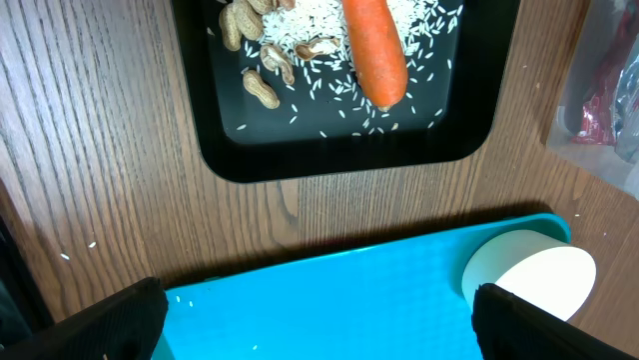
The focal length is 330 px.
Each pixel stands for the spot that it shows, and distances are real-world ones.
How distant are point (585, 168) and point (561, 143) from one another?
2.8cm

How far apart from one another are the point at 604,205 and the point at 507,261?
141 millimetres

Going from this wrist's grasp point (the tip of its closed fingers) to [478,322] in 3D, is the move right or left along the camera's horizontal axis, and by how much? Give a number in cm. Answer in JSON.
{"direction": "right", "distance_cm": 4.7}

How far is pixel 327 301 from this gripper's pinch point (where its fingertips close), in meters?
0.23

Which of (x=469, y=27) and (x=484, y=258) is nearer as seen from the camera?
(x=469, y=27)

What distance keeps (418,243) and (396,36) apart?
186mm

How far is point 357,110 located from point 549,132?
0.18m

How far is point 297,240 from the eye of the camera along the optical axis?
0.28 meters

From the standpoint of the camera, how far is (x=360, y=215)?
0.906 feet

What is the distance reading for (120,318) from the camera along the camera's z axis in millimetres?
74

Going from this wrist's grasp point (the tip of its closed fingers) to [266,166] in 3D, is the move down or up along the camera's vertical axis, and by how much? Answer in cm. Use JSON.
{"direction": "up", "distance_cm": 4.3}

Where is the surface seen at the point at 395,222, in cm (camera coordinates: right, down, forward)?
(6.6, 3.6, 28.7)

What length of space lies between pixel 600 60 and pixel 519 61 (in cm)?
5.3

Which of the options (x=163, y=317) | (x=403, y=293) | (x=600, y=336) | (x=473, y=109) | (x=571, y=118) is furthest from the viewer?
(x=600, y=336)

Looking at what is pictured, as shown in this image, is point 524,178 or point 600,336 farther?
point 600,336

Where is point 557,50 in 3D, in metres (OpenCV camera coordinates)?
(0.179, -0.099, 0.243)

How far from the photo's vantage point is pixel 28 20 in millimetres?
175

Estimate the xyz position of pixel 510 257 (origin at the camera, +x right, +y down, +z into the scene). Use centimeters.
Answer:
(16.9, 6.8, 28.7)

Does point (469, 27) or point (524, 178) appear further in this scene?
point (524, 178)

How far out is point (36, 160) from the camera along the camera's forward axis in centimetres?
20.7

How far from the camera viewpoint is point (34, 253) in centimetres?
23.5

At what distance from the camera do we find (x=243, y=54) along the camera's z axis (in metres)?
0.20

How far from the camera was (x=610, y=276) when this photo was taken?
389 millimetres

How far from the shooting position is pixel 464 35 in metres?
0.22

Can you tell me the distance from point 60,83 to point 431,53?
0.23 meters

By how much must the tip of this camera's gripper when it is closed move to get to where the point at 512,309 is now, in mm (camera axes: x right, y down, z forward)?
(47, -3, -18)

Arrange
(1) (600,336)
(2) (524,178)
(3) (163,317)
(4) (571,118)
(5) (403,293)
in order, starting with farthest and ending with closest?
1. (1) (600,336)
2. (5) (403,293)
3. (2) (524,178)
4. (4) (571,118)
5. (3) (163,317)
